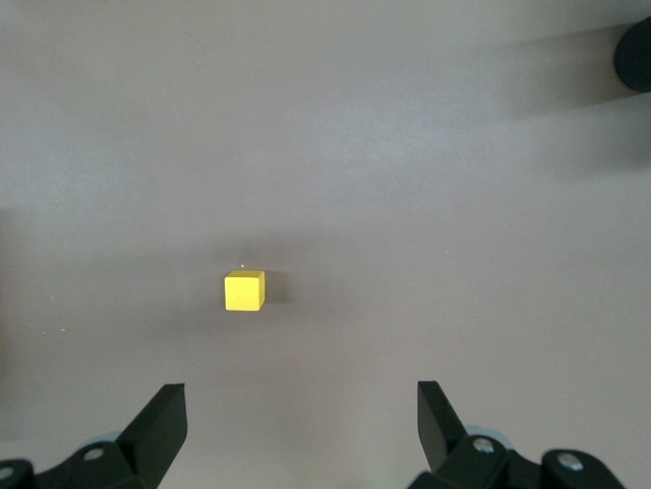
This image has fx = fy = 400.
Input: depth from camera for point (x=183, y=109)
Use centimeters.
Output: 56.9 centimeters
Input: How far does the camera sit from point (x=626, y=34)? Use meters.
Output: 0.534 meters
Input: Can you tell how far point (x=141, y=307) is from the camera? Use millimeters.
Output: 619 millimeters
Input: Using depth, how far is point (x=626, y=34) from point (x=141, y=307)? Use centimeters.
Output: 80.4 centimeters
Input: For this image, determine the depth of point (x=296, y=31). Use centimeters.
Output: 54.8 centimeters
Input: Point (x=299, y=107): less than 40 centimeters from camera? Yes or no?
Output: no
